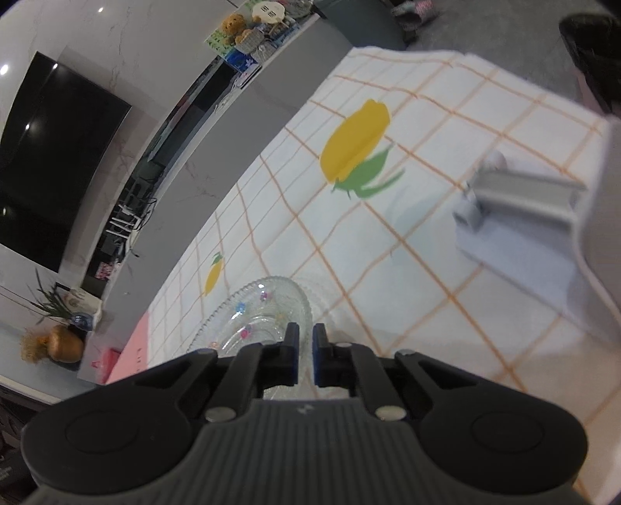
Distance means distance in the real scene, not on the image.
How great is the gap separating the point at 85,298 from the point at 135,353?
1800 mm

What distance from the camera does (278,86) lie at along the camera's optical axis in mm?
1135

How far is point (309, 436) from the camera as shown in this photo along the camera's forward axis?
1.94 inches

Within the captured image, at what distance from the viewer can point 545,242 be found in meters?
0.099

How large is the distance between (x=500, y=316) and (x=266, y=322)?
0.434 feet

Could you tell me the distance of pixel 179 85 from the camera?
118.0 centimetres

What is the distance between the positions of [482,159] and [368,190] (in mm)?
85

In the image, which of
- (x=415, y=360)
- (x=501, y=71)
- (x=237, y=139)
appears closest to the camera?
(x=415, y=360)

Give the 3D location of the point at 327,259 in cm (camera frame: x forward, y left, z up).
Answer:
(20.3, -1.5, 0.2)

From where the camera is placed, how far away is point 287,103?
1.203 meters

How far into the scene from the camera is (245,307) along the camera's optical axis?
0.189m

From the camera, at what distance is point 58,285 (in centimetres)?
156.7

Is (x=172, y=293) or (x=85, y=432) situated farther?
(x=172, y=293)

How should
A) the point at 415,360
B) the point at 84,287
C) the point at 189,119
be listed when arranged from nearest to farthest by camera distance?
the point at 415,360 < the point at 189,119 < the point at 84,287

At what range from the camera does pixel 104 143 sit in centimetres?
111.8

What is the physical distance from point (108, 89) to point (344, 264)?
158.4 cm

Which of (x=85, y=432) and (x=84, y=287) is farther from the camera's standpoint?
(x=84, y=287)

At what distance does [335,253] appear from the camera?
20.0 centimetres

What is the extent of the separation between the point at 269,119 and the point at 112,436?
138.0 centimetres

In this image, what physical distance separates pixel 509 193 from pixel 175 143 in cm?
175.8

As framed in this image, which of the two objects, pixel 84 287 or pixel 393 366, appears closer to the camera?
pixel 393 366

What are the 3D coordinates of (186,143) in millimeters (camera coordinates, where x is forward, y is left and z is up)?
(1431, 665, 659)

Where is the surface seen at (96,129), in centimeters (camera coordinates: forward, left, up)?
(105.1, 103.8, 65.6)
